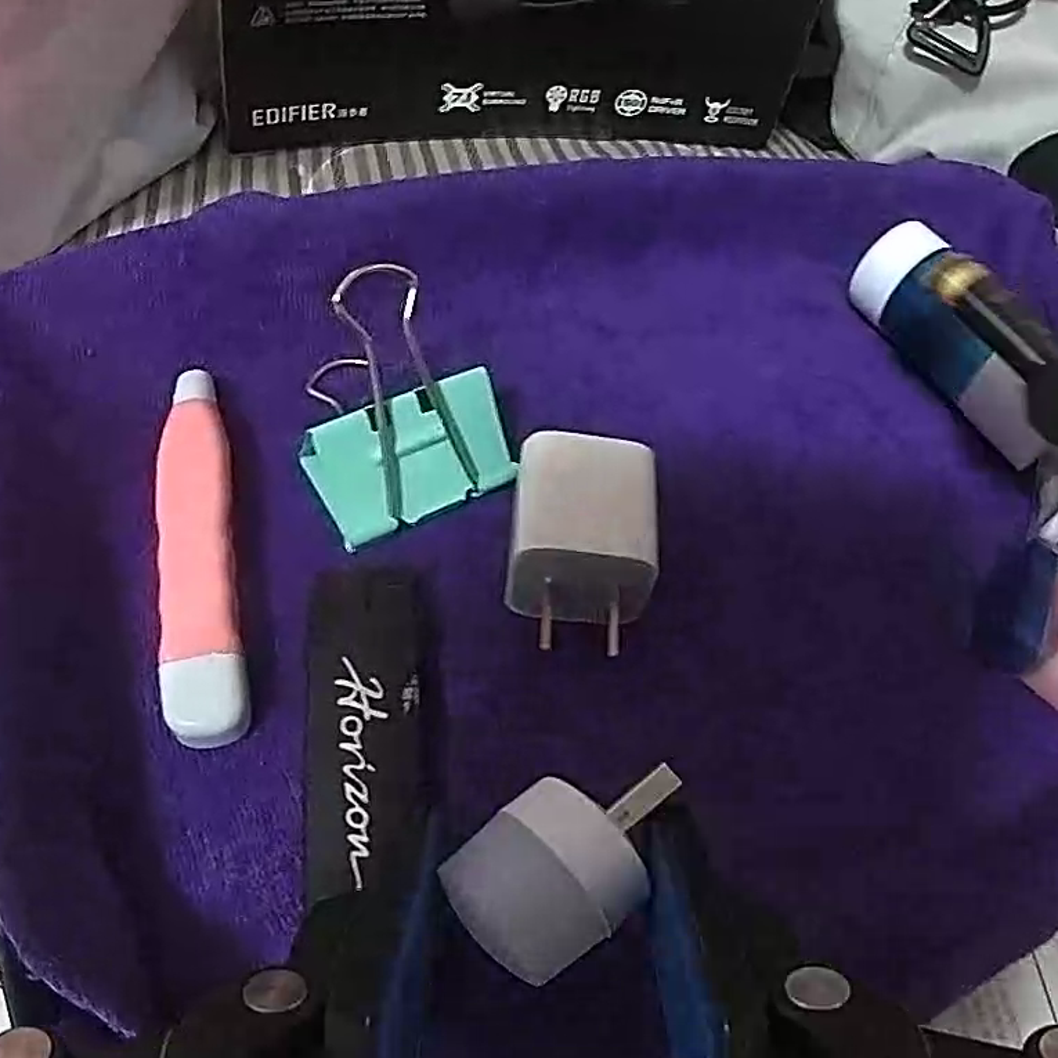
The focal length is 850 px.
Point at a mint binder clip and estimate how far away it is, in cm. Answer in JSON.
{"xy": [428, 448], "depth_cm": 17.3}
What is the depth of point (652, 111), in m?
0.272
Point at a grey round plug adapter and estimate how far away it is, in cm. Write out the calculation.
Pixel: (551, 873)
Edges: (474, 939), (616, 824)
Apparent size = √((616 - 474)² + (939 - 824)²) = 183 px
True size ≈ 2.3 cm
Depth = focal length · true size / apparent size = 850 · 2.3 / 183 = 10.7 cm
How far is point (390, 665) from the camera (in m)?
0.149
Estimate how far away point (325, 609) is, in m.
0.154
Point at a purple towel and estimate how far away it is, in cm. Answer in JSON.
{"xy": [881, 786], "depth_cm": 16.3}
